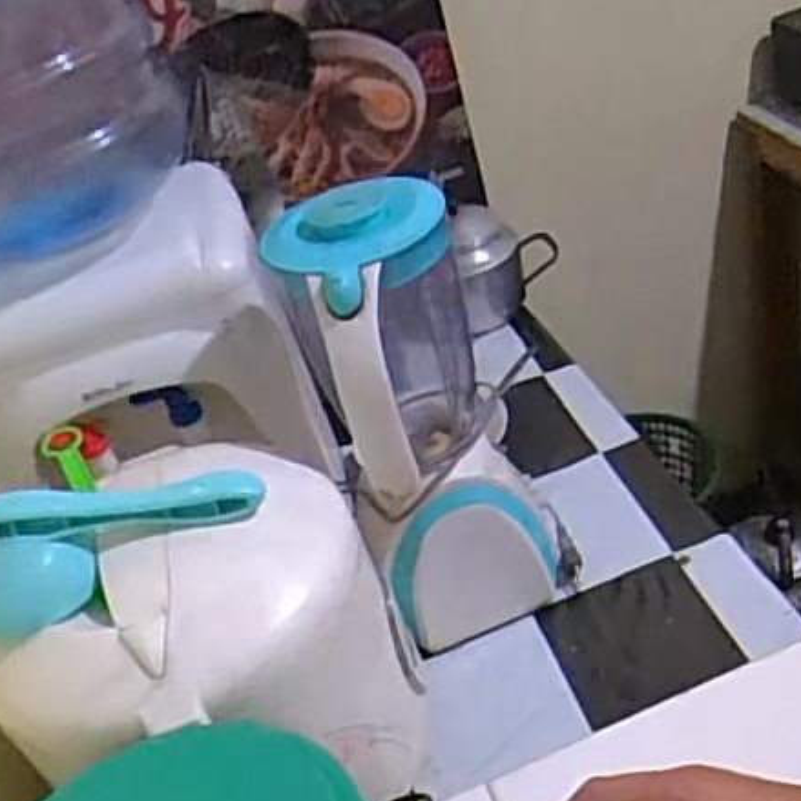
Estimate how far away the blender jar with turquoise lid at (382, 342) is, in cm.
80.3
